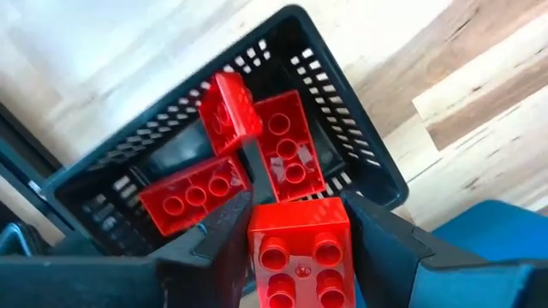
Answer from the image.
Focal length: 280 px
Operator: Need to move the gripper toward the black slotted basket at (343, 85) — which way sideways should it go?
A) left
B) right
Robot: B
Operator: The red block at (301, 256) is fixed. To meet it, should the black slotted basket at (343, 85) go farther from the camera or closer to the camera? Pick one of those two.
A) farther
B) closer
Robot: B
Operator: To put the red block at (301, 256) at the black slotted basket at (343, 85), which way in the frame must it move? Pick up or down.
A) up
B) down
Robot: A
